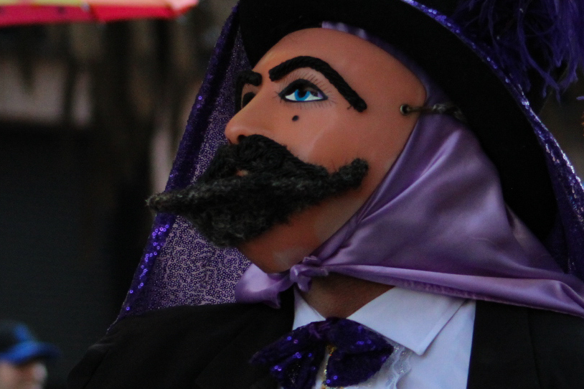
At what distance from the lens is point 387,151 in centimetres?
454

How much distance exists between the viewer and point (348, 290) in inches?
178

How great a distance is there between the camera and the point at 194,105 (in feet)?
16.1

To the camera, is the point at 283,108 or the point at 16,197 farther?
the point at 16,197

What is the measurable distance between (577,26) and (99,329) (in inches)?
764

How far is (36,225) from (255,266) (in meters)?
18.2

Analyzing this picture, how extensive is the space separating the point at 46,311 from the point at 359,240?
1882cm

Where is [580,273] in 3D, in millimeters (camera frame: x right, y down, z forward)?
(429, 118, 4623)

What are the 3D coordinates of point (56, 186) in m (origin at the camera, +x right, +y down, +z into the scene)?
(-1.74, -0.06, 23.18)

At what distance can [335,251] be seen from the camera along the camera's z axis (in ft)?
14.5

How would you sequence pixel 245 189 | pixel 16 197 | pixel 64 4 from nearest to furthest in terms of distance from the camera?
pixel 245 189, pixel 64 4, pixel 16 197

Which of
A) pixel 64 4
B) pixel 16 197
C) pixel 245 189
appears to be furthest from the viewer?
pixel 16 197

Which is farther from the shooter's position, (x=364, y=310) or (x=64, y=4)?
(x=64, y=4)

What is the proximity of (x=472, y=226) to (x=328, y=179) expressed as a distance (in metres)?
0.23

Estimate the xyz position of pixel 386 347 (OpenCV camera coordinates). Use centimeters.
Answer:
(13, 21, 434)

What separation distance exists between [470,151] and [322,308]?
32 centimetres

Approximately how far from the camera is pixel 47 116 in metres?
22.7

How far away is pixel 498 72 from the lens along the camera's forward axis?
4.59 m

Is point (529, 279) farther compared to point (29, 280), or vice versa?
point (29, 280)

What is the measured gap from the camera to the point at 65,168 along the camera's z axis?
72.1 ft

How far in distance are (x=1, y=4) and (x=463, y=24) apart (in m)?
2.84

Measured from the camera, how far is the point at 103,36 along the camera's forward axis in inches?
595

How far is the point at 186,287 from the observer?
16.0 feet
